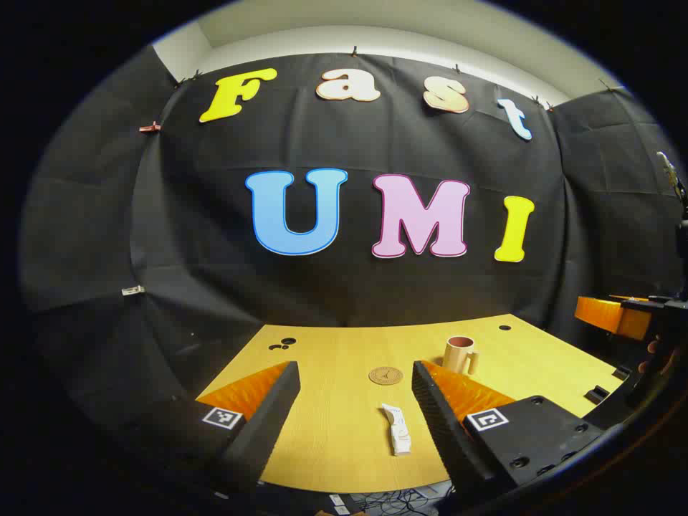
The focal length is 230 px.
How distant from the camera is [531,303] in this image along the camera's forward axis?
0.81m

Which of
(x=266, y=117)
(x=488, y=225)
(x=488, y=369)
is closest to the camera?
(x=488, y=369)

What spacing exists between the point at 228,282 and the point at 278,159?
523mm

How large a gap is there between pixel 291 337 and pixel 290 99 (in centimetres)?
100.8

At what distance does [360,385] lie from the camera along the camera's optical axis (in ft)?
1.64

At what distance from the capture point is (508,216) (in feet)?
2.40

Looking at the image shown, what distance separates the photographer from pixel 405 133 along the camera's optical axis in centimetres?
68.3

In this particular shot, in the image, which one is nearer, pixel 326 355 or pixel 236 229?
pixel 326 355

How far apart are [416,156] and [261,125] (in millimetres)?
572

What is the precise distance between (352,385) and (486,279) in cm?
68.4

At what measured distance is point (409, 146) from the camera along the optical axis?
0.69 m

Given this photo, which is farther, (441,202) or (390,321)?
(390,321)

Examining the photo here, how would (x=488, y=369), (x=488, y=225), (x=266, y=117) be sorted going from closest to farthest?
(x=488, y=369)
(x=266, y=117)
(x=488, y=225)

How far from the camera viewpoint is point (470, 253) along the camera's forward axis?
76.8 centimetres

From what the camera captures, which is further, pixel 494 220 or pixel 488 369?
pixel 494 220

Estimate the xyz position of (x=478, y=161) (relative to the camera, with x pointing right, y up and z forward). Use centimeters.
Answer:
(50.5, 42.4, 69.5)

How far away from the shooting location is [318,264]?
782 mm

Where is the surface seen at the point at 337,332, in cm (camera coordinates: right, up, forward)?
(-2.5, -31.7, 81.5)

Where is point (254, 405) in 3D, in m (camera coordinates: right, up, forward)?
(-0.046, -0.081, 0.084)

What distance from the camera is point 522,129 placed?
0.64m

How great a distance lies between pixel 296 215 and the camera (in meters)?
0.73

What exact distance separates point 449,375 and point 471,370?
0.49 meters

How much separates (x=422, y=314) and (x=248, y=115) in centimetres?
111.2
